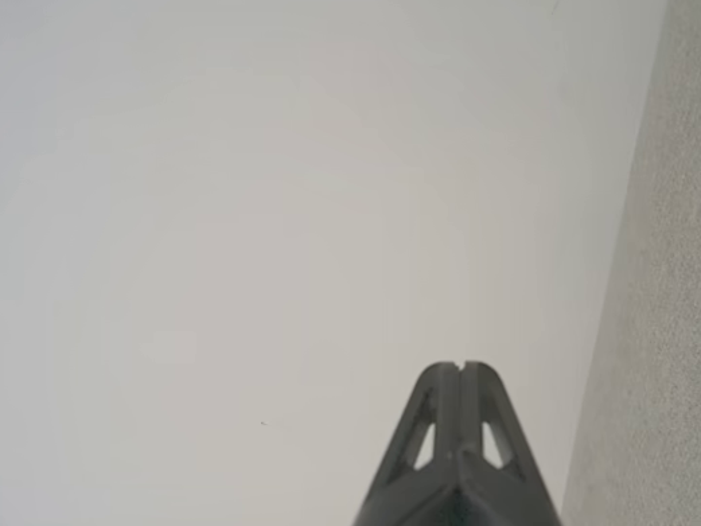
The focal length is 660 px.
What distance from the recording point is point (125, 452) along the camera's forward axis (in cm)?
69.1

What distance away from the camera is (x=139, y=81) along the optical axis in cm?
54.7

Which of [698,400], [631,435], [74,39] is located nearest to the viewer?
[698,400]

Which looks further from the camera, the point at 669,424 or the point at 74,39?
the point at 74,39

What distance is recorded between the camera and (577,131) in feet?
1.74

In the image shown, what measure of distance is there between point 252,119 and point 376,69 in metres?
0.11

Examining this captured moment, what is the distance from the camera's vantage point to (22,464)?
70.0 cm

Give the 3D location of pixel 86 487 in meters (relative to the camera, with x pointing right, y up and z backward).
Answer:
(-0.261, -0.226, -0.708)

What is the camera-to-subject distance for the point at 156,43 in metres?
0.54

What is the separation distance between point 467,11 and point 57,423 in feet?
1.76

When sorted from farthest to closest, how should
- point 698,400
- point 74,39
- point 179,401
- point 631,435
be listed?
point 179,401 > point 74,39 > point 631,435 > point 698,400

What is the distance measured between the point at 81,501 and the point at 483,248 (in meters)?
0.48

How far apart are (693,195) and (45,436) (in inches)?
25.24

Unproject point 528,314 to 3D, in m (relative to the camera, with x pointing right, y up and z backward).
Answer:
(0.163, -0.048, -0.597)

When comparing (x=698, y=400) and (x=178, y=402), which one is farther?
(x=178, y=402)

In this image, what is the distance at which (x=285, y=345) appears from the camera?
0.64m

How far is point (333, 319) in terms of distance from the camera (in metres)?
0.62

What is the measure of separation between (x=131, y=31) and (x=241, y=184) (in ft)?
0.46

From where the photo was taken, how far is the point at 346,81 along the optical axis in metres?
0.54

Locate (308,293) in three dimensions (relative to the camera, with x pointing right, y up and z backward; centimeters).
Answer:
(-3.6, -2.8, -61.1)

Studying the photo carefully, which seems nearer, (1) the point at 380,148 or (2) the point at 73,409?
(1) the point at 380,148

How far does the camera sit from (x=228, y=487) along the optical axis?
2.312 ft

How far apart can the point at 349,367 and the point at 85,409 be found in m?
0.25
